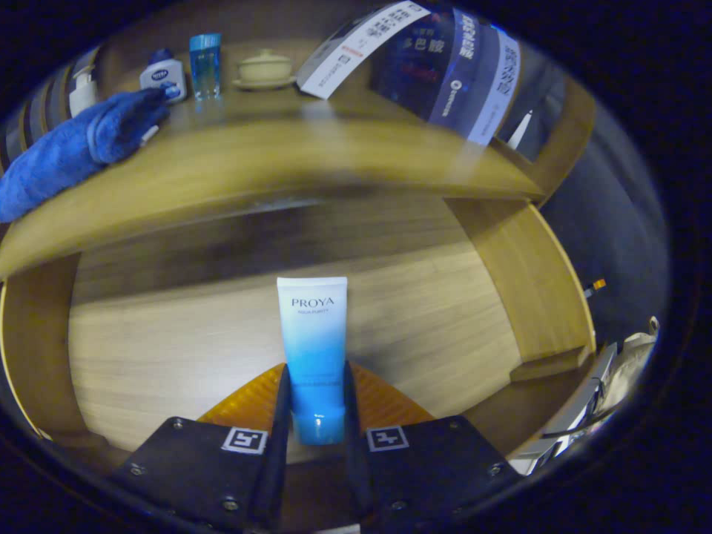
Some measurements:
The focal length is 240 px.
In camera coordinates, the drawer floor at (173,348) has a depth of 14 centimetres.
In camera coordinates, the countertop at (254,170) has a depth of 11 centimetres.
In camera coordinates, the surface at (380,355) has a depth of 19 centimetres.
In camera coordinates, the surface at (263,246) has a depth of 21 centimetres.
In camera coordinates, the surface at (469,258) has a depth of 27 centimetres.
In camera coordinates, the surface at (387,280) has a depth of 22 centimetres.
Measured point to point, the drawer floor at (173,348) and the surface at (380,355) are 17 centimetres apart.
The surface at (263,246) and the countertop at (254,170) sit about 11 centimetres from each other.
